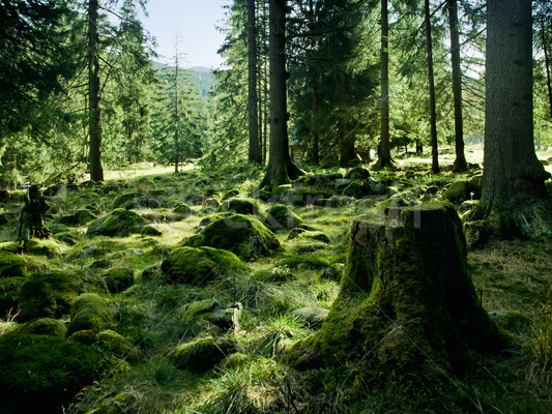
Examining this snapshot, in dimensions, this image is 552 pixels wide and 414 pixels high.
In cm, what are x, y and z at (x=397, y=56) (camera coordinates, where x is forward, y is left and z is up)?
(1886, -658, 818)

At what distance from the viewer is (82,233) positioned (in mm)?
7664

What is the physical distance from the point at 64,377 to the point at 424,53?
16924mm

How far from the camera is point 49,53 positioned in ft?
35.4

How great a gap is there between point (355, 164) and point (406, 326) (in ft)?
59.1

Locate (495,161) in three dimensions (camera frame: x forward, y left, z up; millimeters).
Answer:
(5619, -3554, 729)

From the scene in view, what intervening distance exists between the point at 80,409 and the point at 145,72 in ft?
57.1

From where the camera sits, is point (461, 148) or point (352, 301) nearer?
point (352, 301)

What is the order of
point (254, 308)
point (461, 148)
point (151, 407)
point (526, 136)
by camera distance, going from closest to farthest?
point (151, 407) < point (254, 308) < point (526, 136) < point (461, 148)

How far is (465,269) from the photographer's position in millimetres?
2453

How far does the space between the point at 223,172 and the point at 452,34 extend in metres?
12.8

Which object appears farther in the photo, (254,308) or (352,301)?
(254,308)

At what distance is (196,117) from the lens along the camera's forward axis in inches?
1643

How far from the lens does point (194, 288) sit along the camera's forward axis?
4.19 meters

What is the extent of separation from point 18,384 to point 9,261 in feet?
10.5

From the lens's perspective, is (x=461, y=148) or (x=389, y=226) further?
(x=461, y=148)

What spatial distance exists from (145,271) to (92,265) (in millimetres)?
1166

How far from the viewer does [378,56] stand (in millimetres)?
16976

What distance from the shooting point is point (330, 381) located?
206cm

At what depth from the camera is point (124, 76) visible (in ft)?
54.9

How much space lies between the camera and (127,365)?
2619 millimetres

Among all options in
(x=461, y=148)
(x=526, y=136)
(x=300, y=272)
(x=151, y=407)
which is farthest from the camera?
(x=461, y=148)

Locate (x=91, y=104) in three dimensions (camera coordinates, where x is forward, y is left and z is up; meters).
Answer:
(15.44, 8.18, 4.57)
